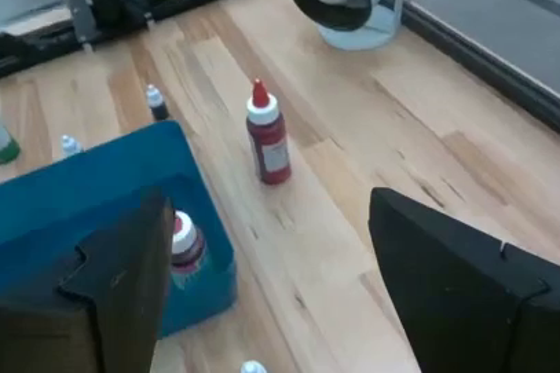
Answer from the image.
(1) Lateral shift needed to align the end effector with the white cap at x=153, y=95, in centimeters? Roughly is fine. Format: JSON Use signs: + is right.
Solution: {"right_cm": -10}
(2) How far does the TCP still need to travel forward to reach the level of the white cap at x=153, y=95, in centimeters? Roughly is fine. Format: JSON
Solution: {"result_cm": 42}
